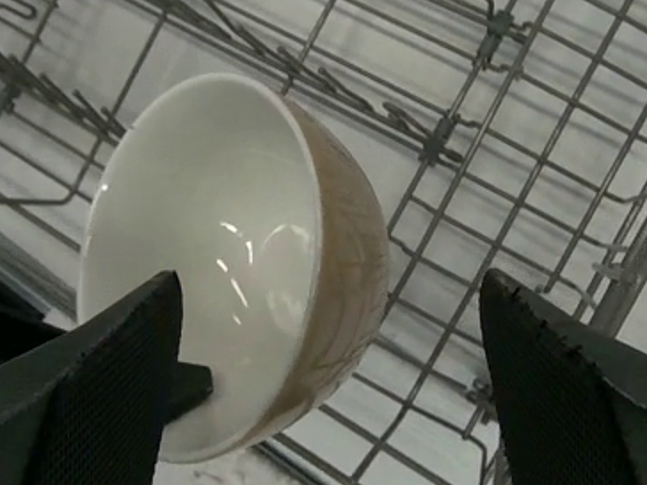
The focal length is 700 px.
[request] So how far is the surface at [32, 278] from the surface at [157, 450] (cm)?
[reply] 46.9 cm
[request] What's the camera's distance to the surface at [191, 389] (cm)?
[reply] 23.0 cm
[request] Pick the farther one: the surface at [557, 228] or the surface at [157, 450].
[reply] The surface at [557, 228]
